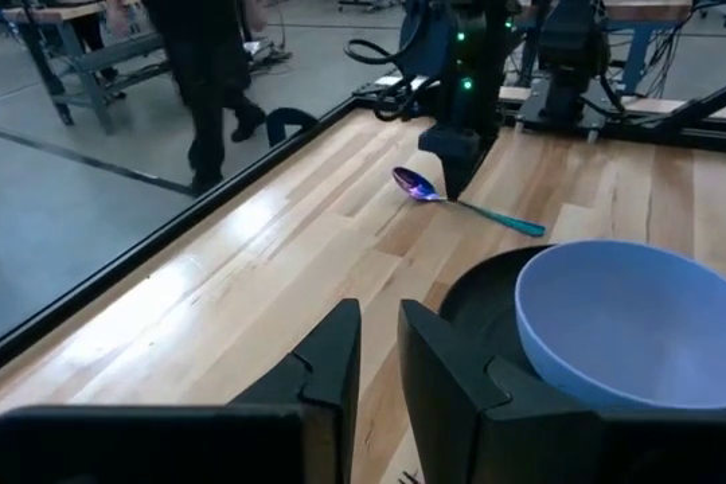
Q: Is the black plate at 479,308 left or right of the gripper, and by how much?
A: Right: 108 mm.
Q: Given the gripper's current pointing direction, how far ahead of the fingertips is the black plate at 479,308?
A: Approx. 251 mm.
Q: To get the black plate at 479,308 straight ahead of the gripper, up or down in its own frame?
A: Down.
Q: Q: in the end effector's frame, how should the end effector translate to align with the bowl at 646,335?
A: Right: 221 mm, down: 124 mm.
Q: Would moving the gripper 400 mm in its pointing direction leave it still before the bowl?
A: No.
